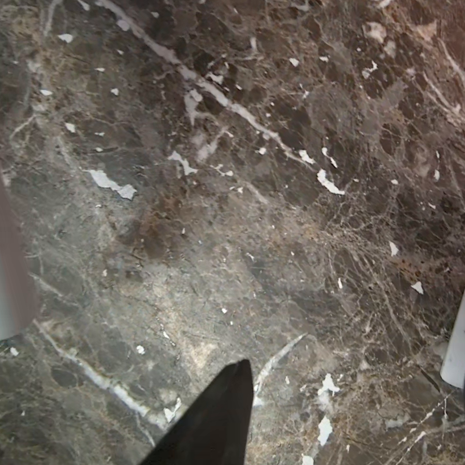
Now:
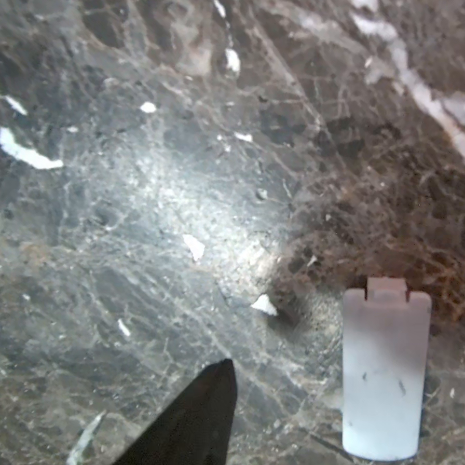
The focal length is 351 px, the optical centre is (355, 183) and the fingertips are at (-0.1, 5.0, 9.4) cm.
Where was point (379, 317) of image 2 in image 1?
out of view
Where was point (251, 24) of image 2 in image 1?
[448, 164]
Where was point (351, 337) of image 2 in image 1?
[464, 307]
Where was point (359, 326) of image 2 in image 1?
out of view
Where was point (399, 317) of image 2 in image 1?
out of view
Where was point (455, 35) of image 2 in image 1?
out of view
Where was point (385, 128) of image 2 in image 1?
out of view
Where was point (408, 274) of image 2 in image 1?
out of view
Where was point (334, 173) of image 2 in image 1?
out of view
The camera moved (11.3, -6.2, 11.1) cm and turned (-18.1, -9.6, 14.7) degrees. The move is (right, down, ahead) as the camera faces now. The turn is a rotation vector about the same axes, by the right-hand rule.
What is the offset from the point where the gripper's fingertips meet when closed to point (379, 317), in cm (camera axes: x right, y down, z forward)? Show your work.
Match in image 1: out of view, so can't triangulate
Estimated depth ≈ 9.9 cm
Right of the camera ≈ 0.7 cm
Down from the camera ≈ 3.5 cm
From the fingertips = (right, down, depth) - fingertips = (0.7, 3.5, 9.9) - (-0.1, 5.0, 9.4) = (0.8, -1.5, 0.5) cm
Would closing now pinch that exact spot? maybe
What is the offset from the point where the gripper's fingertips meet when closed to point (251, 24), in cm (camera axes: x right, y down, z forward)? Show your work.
Match in image 1: (448, 164)
Lens distortion: small
With the camera's turn undone = (448, 164) rotated by (18.1, 9.6, -14.7) degrees = (501, 7)
Shift in x = 501 - 251 = 250 px
Pixels from centre = 501 - 355 = 146 px
Depth = (focal length × move right - pixels from centre × move ahead) / shift = (351 × 11.3 - 146 × 11.1) / 250 = (3966.3 - 1620.6) / 250 = 2345.7 / 250 = 9.4 cm
Right of the camera ≈ -2.8 cm
Down from the camera ≈ -4.0 cm
From the fingertips = (right, down, depth) - fingertips = (-2.8, -4.0, 9.4) - (-0.1, 5.0, 9.4) = (-2.7, -9.0, 0.0) cm
Would closing now pinch that exact spot? no
